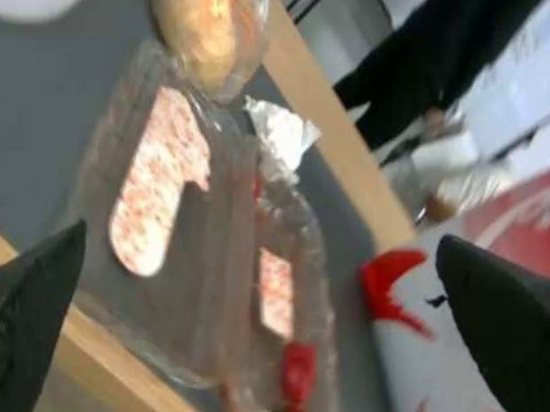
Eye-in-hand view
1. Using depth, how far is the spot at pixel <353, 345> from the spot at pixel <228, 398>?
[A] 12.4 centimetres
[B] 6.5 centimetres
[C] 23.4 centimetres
C
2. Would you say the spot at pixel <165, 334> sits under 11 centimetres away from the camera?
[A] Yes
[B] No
B
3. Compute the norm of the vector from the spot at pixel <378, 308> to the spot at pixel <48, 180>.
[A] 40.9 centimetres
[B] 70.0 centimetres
A
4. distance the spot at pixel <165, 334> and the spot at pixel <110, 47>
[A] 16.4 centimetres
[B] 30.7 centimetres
A
